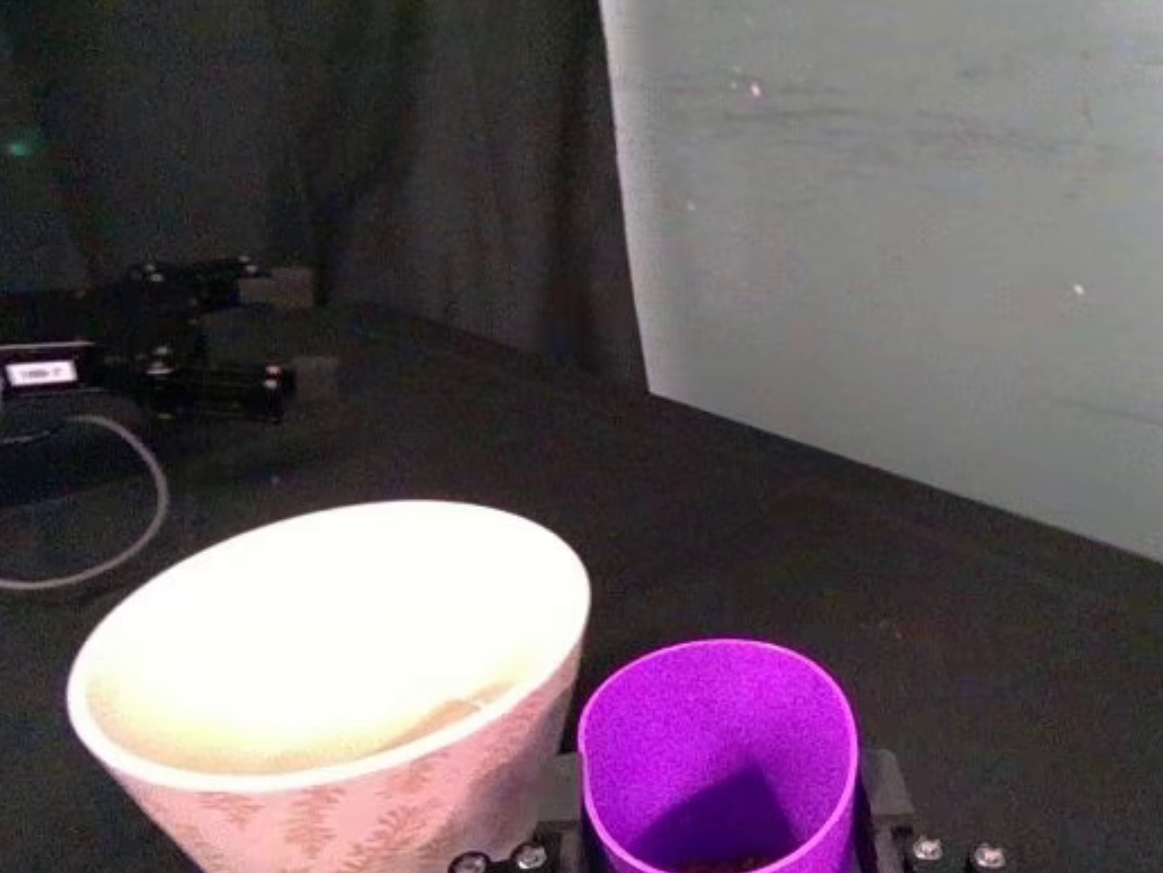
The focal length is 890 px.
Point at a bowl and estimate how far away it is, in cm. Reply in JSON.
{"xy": [327, 844], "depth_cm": 19.4}
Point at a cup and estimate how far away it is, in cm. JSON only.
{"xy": [718, 786], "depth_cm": 17.9}
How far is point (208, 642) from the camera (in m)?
0.267
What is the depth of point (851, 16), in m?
0.731
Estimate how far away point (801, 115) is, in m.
0.795
